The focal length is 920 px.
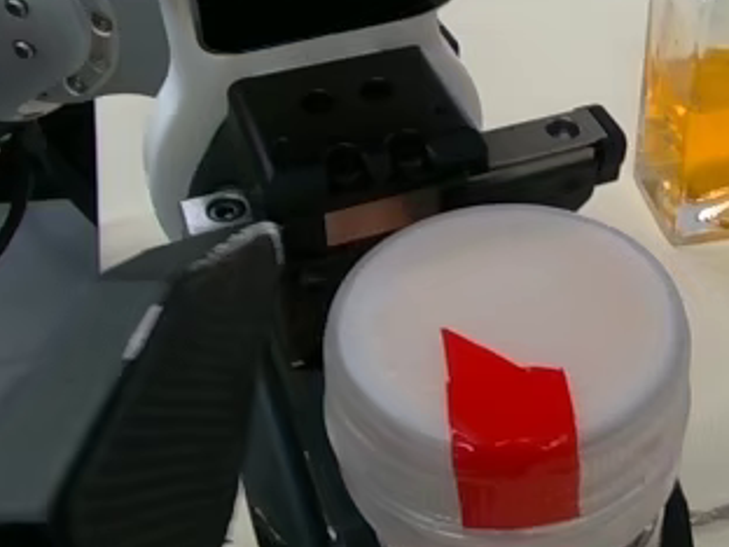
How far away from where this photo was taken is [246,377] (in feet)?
0.295

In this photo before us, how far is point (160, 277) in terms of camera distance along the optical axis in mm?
80

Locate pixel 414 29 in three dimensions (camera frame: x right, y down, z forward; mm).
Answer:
(9, -44, 162)

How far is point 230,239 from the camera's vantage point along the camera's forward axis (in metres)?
0.091

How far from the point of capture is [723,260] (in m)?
0.373

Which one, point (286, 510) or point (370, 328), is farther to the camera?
point (286, 510)

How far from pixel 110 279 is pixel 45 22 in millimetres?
166

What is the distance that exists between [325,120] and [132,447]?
91 millimetres

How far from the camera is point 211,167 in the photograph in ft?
0.593

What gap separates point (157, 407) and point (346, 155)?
0.263 feet

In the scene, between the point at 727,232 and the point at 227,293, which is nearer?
the point at 227,293

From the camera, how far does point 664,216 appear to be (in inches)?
15.17

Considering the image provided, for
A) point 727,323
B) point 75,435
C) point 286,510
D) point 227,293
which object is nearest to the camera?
point 75,435

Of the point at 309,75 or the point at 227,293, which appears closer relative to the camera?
the point at 227,293

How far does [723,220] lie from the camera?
376 mm

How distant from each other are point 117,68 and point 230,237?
0.165 meters

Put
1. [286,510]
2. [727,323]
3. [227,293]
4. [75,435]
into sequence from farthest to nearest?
[727,323] → [286,510] → [227,293] → [75,435]

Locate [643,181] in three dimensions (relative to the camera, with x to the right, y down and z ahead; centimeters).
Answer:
(12.4, -4.1, 39.7)

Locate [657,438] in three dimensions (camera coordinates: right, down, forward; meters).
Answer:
(0.029, 0.017, 0.091)

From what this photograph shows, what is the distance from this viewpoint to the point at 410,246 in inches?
4.40

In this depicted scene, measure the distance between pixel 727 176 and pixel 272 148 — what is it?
270 millimetres

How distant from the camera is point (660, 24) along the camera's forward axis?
345 mm
